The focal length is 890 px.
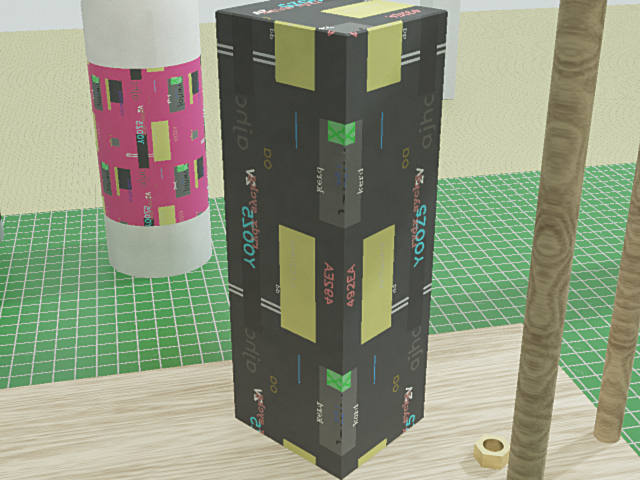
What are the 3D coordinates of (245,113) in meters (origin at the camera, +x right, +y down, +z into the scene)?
(-0.033, -0.056, 0.391)

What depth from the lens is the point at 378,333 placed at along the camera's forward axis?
0.41 metres

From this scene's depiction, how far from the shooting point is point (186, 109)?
1.936 ft

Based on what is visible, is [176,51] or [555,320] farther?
[176,51]

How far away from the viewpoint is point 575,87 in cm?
26.3

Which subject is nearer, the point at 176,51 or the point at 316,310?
the point at 316,310

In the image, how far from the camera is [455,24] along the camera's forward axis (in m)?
3.26

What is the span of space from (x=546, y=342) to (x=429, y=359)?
0.23 m

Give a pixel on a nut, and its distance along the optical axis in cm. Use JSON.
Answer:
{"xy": [491, 451], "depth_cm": 44.8}

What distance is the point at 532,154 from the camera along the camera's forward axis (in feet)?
9.23

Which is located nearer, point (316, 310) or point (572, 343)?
point (316, 310)

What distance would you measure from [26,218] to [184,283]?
0.605 ft

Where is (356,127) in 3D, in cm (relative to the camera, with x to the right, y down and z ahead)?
(1.5, -4.6, 35.8)

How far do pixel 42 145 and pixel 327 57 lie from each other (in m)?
2.72

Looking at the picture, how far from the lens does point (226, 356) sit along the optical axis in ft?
1.75

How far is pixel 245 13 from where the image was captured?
0.38m

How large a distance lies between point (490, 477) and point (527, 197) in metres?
0.38

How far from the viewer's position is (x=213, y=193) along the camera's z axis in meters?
2.51
